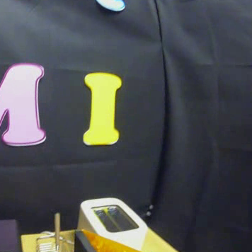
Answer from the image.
(1) 600 mm — is the surface at (166, 161) closer than that to the camera? (yes/no)
Solution: No
(2) Give me the range from the camera to the surface at (32, 27). Give it in millimeters.
Solution: 767
(3) How far is the surface at (94, 226) from where the picture was taken, in millimeters?
Solution: 459
(4) The surface at (83, 170) — depth, in millimeters?
Solution: 901
(5) Is the white pop-up toaster @ (112, 223) at less than 300 mm from the camera? (yes/no)
Solution: No
(6) I'd like the distance from the camera to the surface at (22, 170). Give it in millimeters.
Solution: 755
